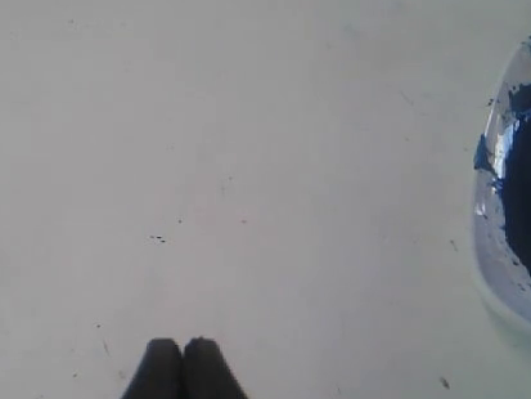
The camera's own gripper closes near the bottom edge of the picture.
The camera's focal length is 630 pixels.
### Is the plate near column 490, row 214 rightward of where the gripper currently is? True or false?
True

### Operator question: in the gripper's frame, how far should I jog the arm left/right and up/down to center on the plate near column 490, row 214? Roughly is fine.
149 millimeters right, 33 millimeters down.

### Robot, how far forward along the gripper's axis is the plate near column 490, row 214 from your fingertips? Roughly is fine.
184 millimeters forward.

